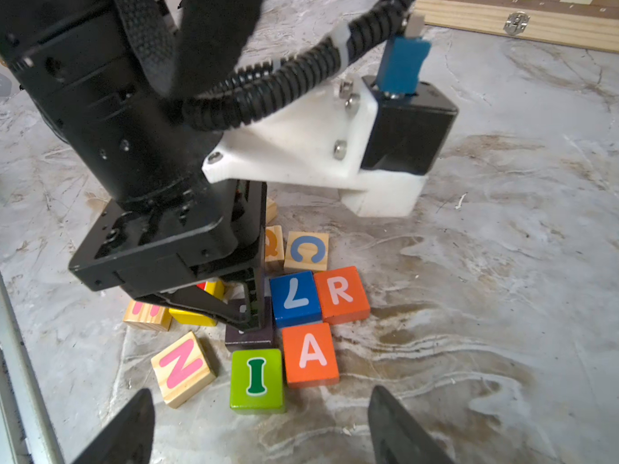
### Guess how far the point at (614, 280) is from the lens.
216 mm

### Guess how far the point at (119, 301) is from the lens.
210 mm

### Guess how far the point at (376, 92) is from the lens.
113 mm

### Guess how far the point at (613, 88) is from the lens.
327 mm

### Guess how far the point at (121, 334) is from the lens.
196 mm

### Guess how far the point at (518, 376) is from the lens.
185 mm

